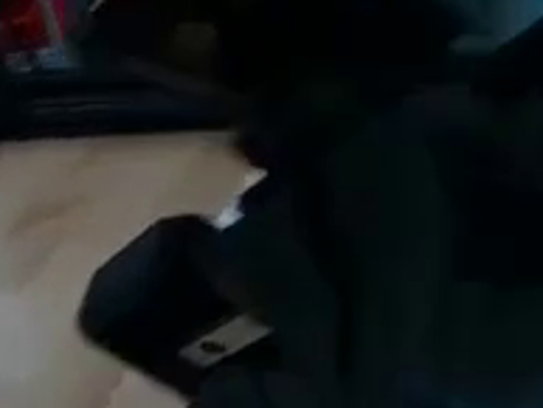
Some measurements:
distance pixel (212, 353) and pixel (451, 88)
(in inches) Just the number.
4
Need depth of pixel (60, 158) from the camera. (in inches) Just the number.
22
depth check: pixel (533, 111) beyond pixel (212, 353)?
No.
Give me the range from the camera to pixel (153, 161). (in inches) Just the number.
21
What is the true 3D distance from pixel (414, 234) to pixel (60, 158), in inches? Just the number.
18
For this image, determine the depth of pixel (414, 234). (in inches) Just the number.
6
